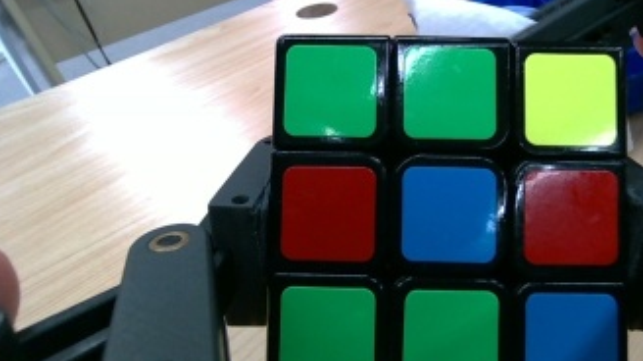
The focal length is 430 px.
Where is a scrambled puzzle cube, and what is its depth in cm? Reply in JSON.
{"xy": [445, 236], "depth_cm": 7.3}
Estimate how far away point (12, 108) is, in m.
0.382
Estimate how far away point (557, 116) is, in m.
0.073
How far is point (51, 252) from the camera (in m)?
0.236
